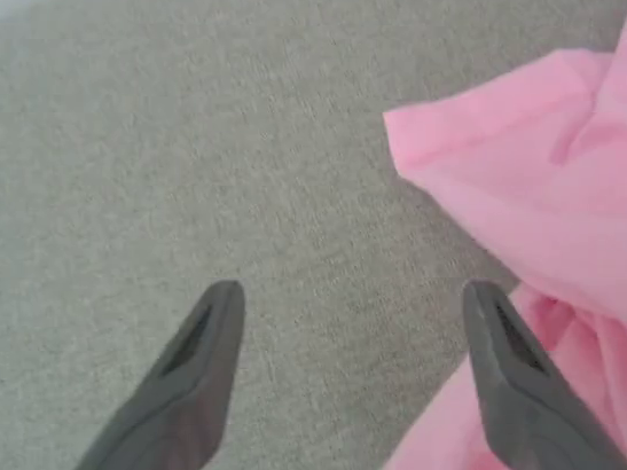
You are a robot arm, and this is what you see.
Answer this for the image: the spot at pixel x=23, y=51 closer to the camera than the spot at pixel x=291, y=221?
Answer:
no
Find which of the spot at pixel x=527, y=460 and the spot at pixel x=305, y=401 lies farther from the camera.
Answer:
the spot at pixel x=305, y=401
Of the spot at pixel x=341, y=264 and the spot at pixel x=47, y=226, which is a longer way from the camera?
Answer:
the spot at pixel x=47, y=226
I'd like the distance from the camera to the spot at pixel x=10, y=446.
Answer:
224 mm
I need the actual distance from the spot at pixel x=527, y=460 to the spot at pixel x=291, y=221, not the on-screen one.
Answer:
157 mm
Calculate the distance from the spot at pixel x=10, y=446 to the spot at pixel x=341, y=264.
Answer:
142 mm
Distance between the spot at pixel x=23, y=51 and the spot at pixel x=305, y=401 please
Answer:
261 mm
